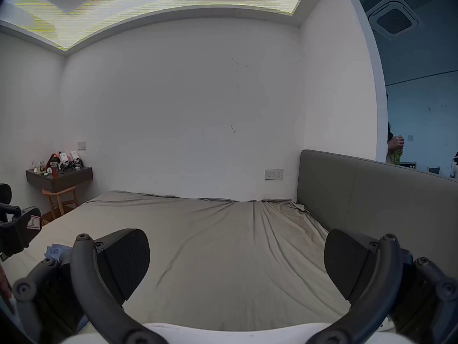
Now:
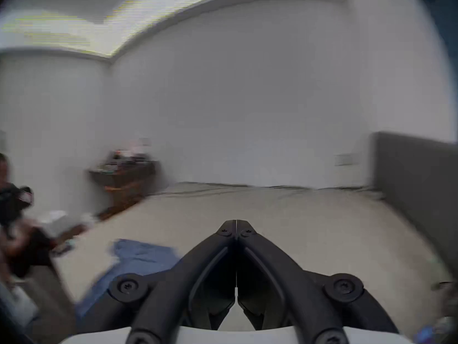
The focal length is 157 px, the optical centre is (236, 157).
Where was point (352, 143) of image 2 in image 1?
[276, 160]
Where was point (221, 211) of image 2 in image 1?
[149, 220]
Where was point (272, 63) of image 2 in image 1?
[209, 81]
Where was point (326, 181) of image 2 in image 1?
[252, 194]
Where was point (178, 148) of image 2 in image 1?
[113, 156]
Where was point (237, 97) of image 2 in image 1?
[171, 111]
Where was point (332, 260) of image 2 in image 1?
[249, 266]
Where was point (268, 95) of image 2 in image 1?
[200, 112]
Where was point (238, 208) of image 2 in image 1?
[165, 218]
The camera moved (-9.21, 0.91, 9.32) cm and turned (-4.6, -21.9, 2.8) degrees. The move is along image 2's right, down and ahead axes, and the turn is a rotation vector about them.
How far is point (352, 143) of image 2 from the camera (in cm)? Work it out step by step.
Match in image 1: (276, 160)
Lens distortion: too large to triangulate
Depth ≈ 107.4 cm
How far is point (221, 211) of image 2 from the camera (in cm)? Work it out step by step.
Match in image 1: (149, 220)
Lens distortion: too large to triangulate
Depth ≈ 103.8 cm
